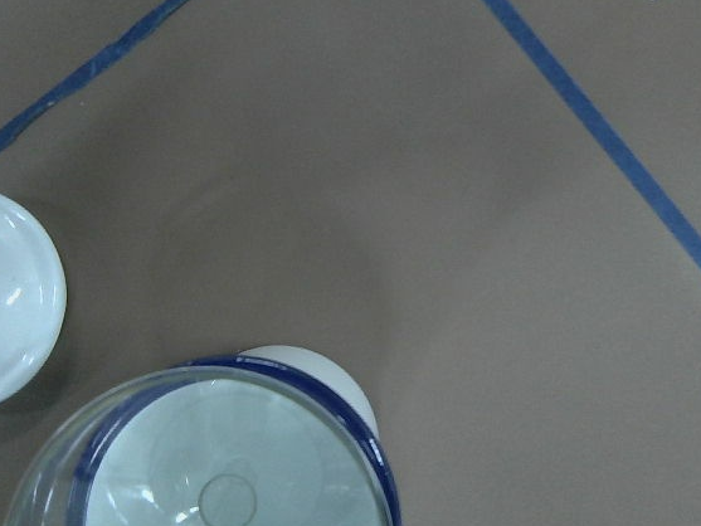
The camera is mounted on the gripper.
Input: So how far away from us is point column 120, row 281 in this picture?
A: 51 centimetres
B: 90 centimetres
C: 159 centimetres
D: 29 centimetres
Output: D
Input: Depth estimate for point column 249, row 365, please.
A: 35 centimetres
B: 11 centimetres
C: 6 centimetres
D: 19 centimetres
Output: D
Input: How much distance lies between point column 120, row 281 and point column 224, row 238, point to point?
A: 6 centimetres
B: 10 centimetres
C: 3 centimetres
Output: A
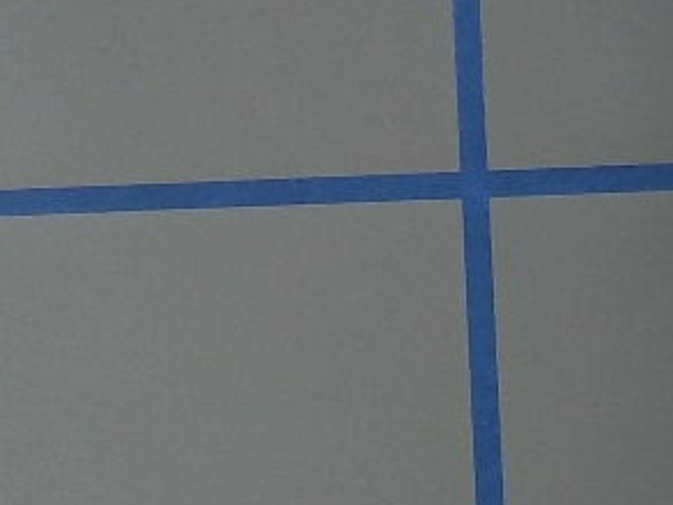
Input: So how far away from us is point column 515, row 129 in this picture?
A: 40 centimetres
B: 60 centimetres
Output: A
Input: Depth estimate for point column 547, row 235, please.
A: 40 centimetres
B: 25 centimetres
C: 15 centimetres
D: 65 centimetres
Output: A
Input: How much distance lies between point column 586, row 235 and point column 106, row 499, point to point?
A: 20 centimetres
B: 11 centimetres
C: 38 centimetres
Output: A
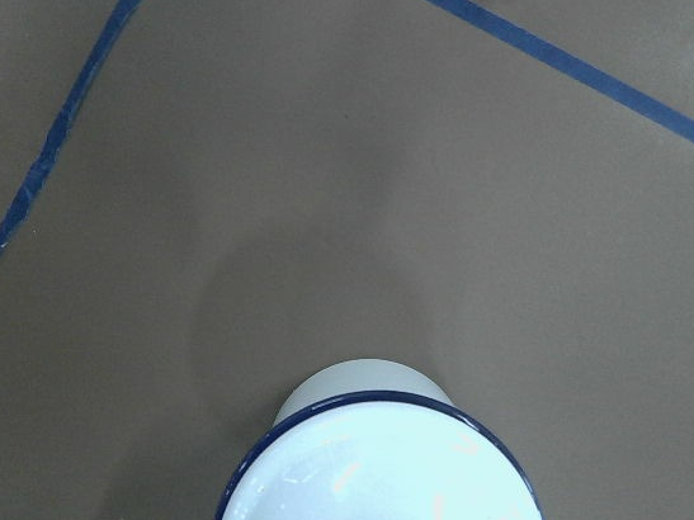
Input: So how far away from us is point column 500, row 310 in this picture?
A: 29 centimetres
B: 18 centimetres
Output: A
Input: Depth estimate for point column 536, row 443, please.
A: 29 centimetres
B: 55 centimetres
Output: A
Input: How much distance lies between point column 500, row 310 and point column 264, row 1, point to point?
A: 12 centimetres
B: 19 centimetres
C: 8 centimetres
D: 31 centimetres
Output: B
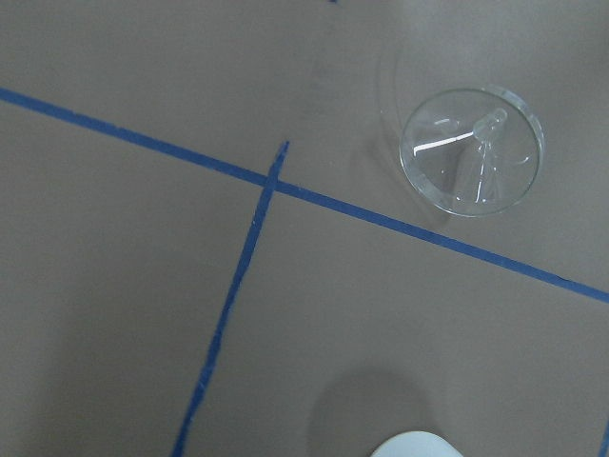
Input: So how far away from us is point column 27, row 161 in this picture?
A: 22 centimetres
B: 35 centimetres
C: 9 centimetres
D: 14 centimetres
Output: B
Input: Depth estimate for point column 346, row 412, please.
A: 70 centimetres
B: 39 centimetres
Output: B
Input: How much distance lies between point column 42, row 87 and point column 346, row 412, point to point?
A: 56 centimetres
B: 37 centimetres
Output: B
